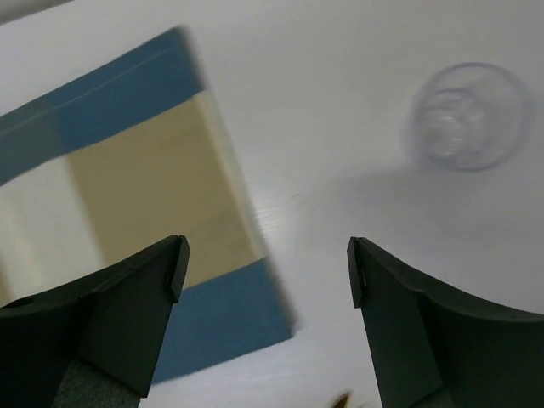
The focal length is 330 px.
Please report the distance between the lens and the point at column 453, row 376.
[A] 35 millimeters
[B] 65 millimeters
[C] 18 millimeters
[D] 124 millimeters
[B] 65 millimeters
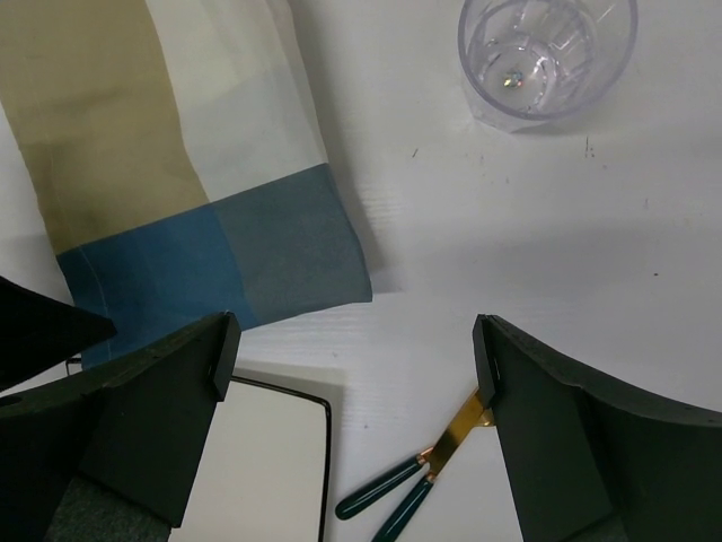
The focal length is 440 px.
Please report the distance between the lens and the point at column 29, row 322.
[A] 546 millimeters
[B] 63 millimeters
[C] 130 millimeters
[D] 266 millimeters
[D] 266 millimeters
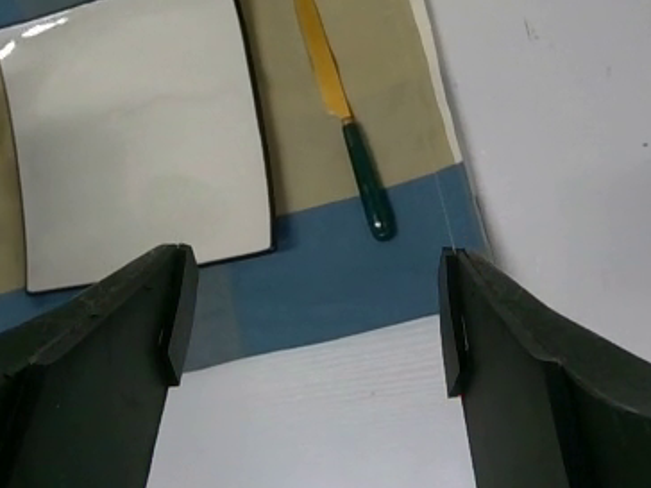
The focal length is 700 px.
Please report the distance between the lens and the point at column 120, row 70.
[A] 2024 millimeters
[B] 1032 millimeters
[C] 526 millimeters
[C] 526 millimeters
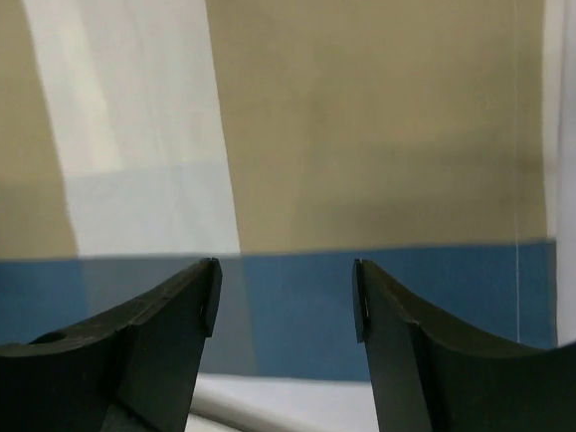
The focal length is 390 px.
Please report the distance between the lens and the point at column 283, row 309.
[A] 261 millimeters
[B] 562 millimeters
[A] 261 millimeters
